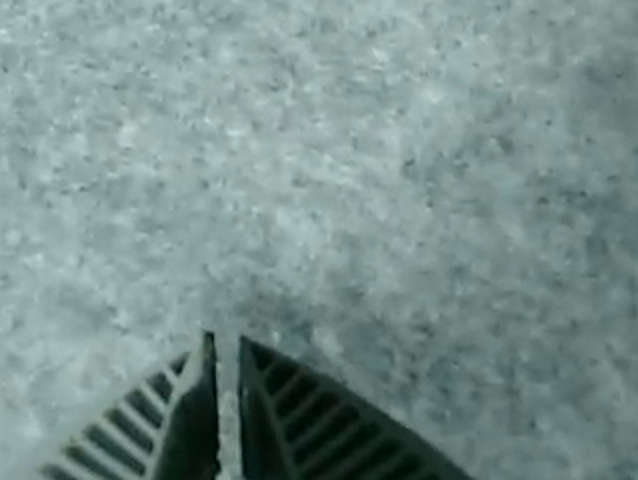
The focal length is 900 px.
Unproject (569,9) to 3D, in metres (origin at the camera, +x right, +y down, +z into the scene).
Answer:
(0.040, -0.037, 0.143)

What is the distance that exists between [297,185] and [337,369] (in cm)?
2.9

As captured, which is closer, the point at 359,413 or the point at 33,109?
the point at 359,413

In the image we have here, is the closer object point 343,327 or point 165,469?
point 165,469

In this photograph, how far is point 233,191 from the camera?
139mm

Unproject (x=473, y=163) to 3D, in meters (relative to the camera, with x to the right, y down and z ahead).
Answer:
(0.024, -0.012, 0.142)

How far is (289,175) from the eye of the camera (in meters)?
0.139

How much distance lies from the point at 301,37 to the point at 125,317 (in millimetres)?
51

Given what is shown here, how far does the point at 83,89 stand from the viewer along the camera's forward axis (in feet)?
0.447

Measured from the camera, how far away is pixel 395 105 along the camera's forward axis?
14.0 centimetres

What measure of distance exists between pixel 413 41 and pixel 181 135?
0.128ft

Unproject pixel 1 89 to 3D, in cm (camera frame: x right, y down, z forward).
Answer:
(-4.8, -2.3, 13.5)

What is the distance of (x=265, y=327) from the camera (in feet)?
0.460

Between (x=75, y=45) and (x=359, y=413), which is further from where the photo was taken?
(x=75, y=45)

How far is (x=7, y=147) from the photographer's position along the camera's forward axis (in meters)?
0.136

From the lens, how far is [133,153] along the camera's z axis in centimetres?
13.7

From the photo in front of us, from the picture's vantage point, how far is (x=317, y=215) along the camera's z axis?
14.0 cm

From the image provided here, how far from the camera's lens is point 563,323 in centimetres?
14.4

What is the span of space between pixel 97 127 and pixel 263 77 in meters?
0.026
